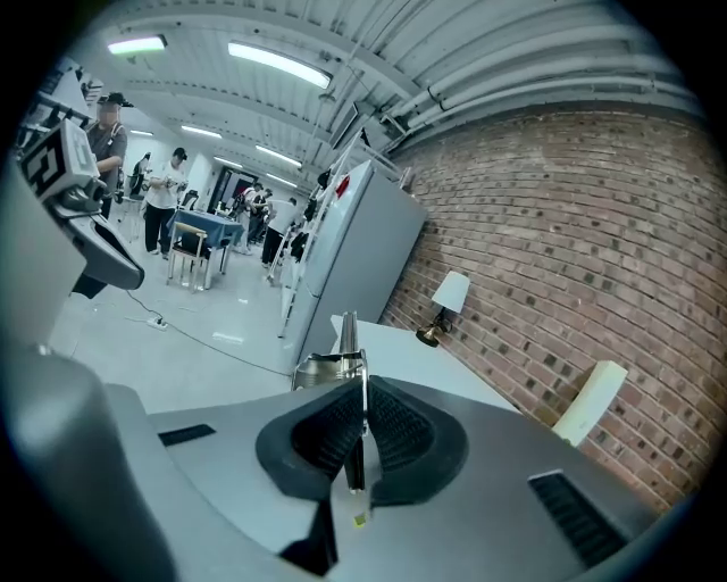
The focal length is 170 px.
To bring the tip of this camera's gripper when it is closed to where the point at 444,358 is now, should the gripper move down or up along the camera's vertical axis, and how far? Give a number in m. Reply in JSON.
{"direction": "down", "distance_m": 0.266}

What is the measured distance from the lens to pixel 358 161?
141.5 centimetres

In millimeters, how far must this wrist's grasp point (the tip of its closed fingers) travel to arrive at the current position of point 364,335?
560

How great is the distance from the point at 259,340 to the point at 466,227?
1794 mm

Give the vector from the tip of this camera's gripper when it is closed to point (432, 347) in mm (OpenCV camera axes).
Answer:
(339, 230, 698)

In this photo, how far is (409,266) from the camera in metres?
1.252

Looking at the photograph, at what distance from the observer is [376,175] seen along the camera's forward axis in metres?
0.873

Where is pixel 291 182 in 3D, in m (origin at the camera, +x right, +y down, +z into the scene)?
(-1.995, -2.905, 3.935)

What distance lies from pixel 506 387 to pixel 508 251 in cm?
61.8

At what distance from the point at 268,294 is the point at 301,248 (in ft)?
4.064

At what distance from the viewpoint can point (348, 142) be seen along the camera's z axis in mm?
2148

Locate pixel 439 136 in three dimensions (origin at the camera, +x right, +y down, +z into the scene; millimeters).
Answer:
(740, -1559, 1311)

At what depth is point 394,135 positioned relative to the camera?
1684mm

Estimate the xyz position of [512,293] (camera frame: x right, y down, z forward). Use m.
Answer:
(0.657, 0.013, 0.630)

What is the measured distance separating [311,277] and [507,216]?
121.7cm

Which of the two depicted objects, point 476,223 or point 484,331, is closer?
point 484,331

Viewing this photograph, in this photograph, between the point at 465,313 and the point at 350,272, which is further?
the point at 350,272

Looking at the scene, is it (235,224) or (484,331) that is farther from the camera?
(235,224)

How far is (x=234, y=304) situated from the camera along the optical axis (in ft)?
5.344

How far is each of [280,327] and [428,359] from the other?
4.550 feet

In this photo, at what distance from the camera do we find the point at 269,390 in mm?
941

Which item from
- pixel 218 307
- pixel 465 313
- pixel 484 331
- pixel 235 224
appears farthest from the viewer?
pixel 235 224

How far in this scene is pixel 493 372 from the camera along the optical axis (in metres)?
0.608

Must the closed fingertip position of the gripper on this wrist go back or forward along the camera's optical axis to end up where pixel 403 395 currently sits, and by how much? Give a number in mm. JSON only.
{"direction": "back", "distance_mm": 25}

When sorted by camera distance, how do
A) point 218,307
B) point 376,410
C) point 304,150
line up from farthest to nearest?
point 304,150
point 218,307
point 376,410

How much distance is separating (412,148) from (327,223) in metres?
1.561

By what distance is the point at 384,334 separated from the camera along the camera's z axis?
29.12 inches
